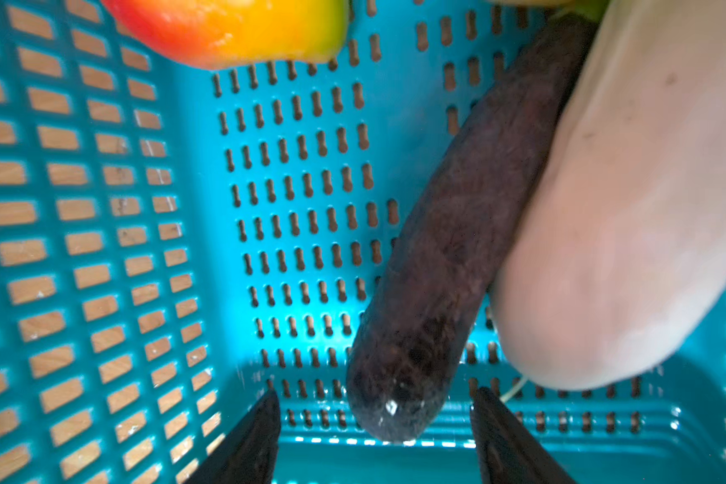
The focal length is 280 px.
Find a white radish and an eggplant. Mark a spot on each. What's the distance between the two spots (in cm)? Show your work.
White radish: pixel (637, 217), depth: about 6.6 cm
Eggplant: pixel (442, 242), depth: about 8.5 cm
Gap in the image plane: about 4.2 cm
Depth gap = 8.5 - 6.6 = 1.9 cm
Straight-line distance = sqrt(gap in the image plane^2 + depth gap^2) = sqrt(4.2^2 + 1.9^2) = 4.6 cm
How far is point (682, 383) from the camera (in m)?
0.106
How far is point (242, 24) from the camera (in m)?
0.088
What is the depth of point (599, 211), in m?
0.069
